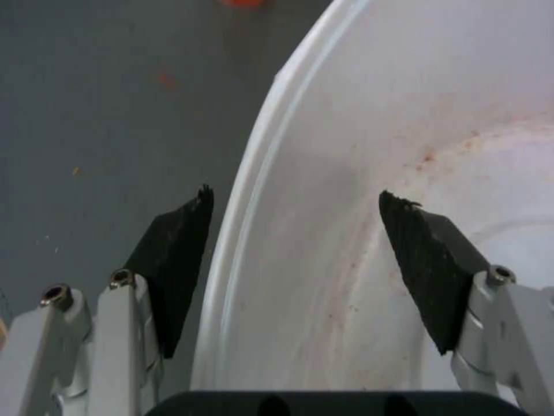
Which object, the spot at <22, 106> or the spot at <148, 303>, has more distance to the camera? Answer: the spot at <22, 106>
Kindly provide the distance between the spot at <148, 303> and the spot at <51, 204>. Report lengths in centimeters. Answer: roughly 13.1 cm
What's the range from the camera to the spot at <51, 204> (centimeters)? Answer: roughly 17.1 cm
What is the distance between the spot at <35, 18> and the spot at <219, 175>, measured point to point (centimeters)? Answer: roughly 17.6 cm
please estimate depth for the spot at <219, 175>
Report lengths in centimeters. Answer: roughly 19.0 cm
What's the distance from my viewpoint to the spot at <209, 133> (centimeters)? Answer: roughly 20.1 cm
